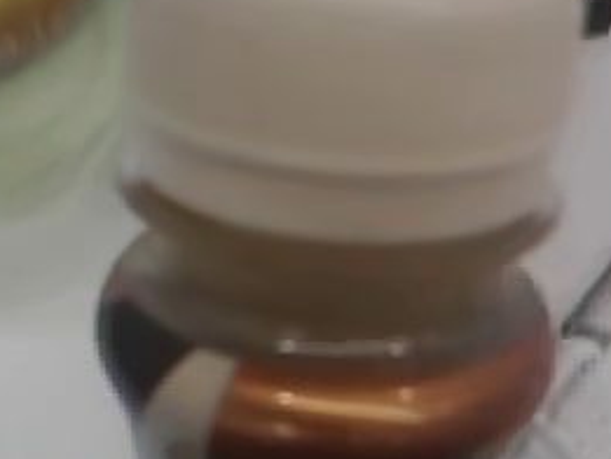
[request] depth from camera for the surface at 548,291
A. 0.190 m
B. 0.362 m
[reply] B.
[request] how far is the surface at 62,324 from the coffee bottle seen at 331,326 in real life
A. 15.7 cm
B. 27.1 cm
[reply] B.
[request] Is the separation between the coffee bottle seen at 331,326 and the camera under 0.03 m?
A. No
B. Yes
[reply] A.
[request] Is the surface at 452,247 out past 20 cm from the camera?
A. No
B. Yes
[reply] A.
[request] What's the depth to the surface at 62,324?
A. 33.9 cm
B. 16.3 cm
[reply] A.
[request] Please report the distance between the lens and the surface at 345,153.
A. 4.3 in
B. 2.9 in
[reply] B.
